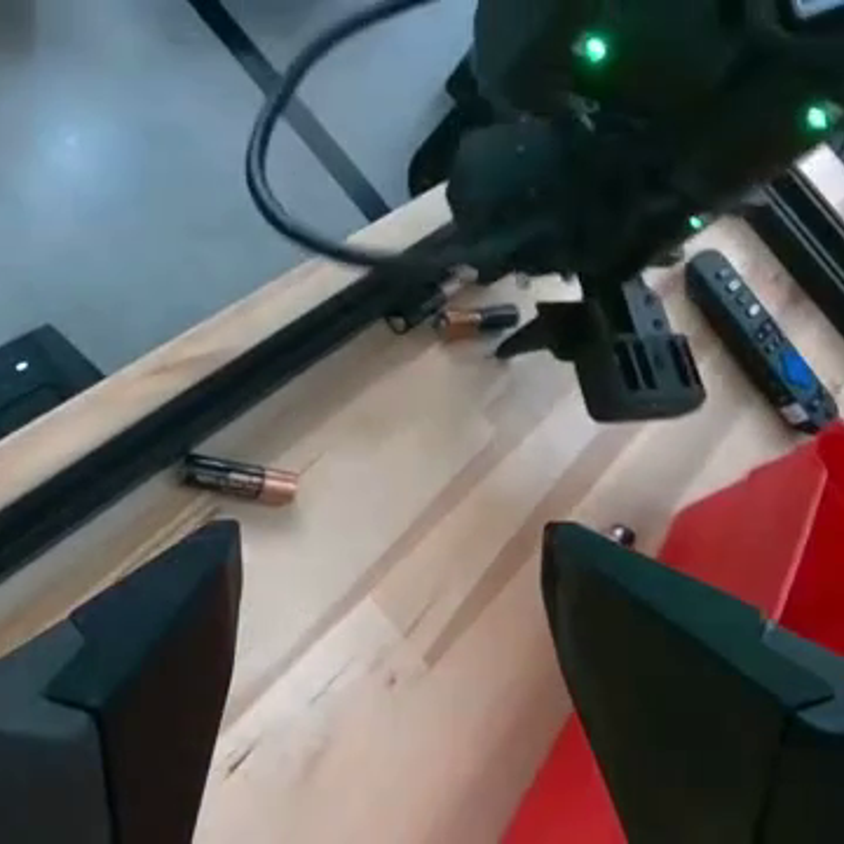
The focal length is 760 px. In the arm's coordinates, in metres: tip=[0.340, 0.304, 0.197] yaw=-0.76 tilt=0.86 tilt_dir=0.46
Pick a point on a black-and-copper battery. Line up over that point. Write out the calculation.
Black-and-copper battery: pixel (252, 481)
Spot straight below the gripper: (161, 700)
Error right in the picture ≈ 0.028 m
Error up in the picture ≈ 0.086 m
Picture right, in the arm's axes = (cos(yaw), sin(yaw)) = (cos(-0.76), sin(-0.76)) = (0.725, -0.689)
Picture up, in the arm's axes = (-sin(yaw), cos(yaw)) = (0.689, 0.725)
Move = error right · picture right + error up · picture up = 0.028 · (0.725, -0.689) + 0.086 · (0.689, 0.725) = (0.080, 0.043) m
Goal = tip + move = (0.340, 0.304) + (0.080, 0.043) = (0.420, 0.347) m
Distance to move = √(0.080² + 0.043²) = 0.091 m
Lined up before moving (within 0.02 m)? 0.091 ≥ 0.02, so no
